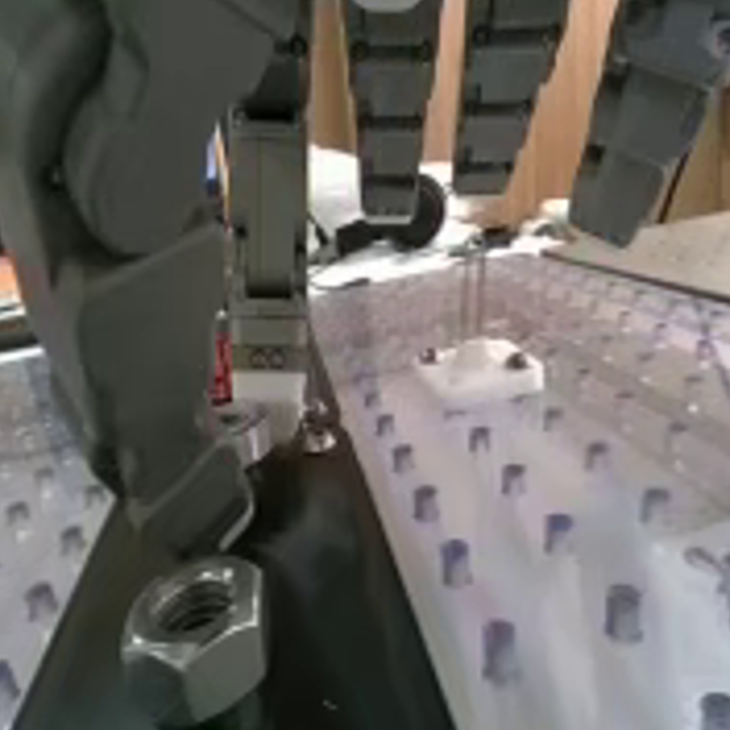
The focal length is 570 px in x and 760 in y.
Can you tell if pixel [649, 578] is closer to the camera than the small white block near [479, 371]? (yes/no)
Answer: yes
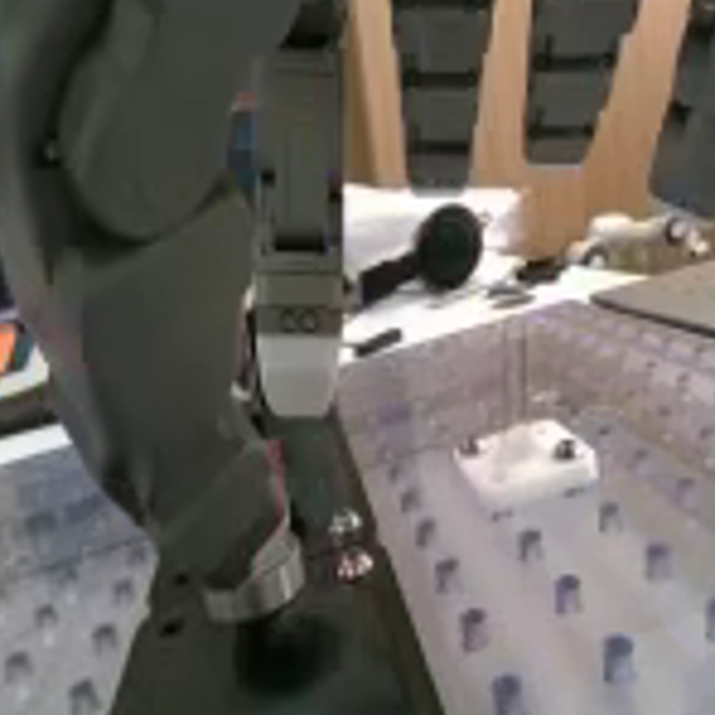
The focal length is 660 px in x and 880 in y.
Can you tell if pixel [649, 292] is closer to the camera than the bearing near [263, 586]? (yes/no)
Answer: no
